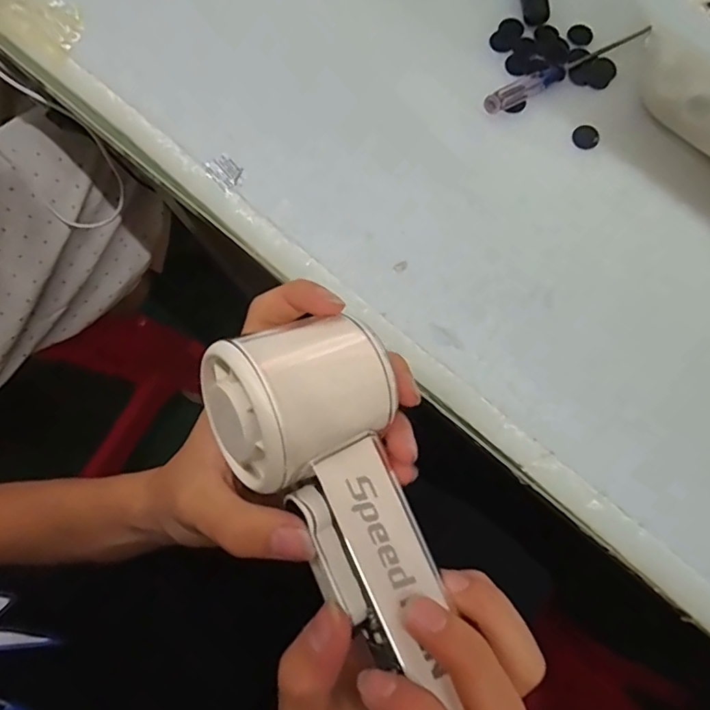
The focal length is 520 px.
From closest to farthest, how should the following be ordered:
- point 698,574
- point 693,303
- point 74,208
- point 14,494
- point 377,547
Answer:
point 377,547 < point 698,574 < point 693,303 < point 14,494 < point 74,208

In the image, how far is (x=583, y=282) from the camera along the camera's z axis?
0.936ft

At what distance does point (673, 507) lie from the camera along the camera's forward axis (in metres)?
0.259

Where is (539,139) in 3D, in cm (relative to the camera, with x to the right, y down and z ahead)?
(10.9, -12.7, 30.5)

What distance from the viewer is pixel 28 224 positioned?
468 millimetres

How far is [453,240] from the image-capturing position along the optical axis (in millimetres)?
294

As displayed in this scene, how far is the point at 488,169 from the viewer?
30.5 centimetres

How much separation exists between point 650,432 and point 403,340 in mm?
136

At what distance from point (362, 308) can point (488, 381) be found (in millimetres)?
78

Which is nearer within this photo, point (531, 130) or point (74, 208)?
point (531, 130)

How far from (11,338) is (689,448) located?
55.6 centimetres

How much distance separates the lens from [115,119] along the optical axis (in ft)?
1.033

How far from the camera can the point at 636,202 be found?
0.296 meters

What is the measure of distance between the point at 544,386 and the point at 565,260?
0.074 meters

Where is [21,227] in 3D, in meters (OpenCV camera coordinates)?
(-0.301, -0.115, 0.466)

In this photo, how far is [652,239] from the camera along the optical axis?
0.290 meters

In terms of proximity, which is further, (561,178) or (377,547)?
(561,178)

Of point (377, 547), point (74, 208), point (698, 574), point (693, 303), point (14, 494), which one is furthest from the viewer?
point (74, 208)

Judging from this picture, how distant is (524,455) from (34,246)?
1.520 ft

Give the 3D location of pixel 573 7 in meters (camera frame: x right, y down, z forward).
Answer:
(0.135, -0.214, 0.318)

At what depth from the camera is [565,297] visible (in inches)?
11.14

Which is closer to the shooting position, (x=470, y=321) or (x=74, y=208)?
(x=470, y=321)

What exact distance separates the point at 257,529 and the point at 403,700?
2.76 inches
